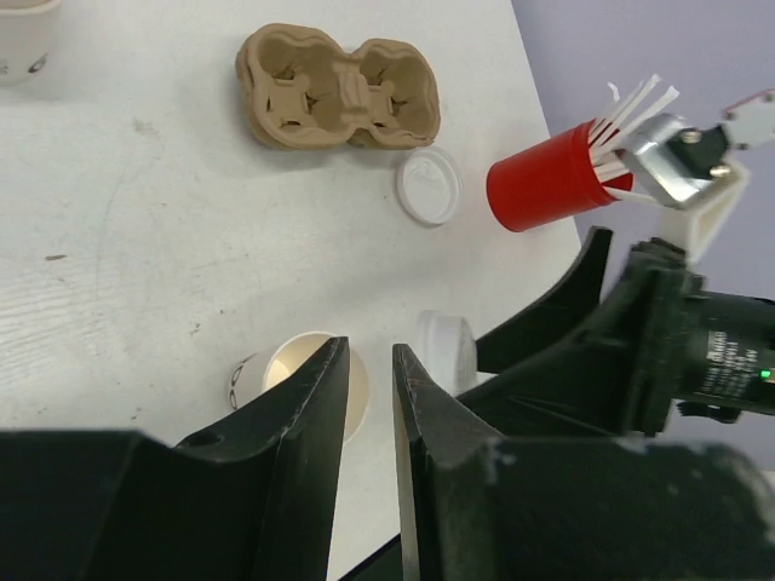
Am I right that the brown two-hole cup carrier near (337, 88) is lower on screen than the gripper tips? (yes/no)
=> No
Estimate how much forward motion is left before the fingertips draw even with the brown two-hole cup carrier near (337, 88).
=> 13.9 inches
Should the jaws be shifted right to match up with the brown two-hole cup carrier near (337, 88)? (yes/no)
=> No
